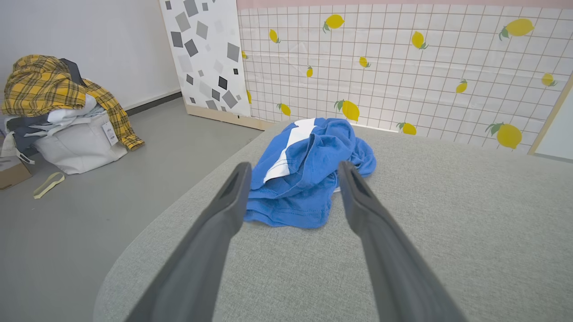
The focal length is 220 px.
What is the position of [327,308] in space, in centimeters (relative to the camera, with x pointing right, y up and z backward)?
(3.9, -14.2, -19.4)

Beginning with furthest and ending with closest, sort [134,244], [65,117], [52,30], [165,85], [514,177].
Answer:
[165,85] → [52,30] → [65,117] → [514,177] → [134,244]

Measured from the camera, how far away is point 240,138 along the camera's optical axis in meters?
1.24

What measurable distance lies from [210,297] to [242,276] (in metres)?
0.18

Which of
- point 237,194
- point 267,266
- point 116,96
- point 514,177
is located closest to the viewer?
point 237,194

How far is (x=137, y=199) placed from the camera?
2.862ft

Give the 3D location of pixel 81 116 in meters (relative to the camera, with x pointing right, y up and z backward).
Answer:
(-0.861, 0.152, -0.899)

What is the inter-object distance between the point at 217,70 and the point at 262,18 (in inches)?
15.64

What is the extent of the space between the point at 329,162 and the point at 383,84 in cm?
75.2

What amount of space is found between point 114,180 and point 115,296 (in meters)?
0.94

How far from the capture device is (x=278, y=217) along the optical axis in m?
0.27

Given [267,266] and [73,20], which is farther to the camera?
[73,20]

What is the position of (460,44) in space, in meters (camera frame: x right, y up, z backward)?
(0.590, 0.360, -0.706)

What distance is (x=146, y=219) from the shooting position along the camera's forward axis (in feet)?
2.57

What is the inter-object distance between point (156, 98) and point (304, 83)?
1.29m

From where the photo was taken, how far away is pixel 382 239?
2.65 inches

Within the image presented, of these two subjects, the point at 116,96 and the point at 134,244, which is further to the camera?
the point at 116,96

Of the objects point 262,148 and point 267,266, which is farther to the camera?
point 262,148

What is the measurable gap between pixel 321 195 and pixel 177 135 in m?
1.27

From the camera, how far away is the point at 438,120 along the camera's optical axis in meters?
0.85

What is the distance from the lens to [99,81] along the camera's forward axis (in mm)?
1333

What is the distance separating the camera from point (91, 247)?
69.6 centimetres

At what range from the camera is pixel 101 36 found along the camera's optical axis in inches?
50.31
